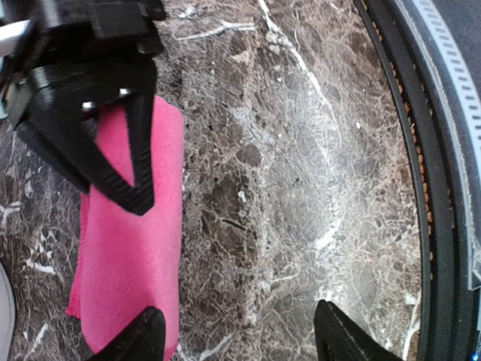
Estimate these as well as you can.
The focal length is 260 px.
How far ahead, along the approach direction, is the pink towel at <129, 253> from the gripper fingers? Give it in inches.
1.0

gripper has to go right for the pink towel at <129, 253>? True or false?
False.

